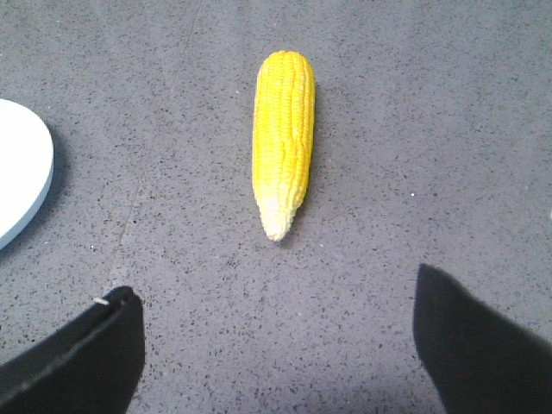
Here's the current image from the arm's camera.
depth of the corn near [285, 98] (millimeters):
339
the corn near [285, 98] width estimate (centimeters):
4.6
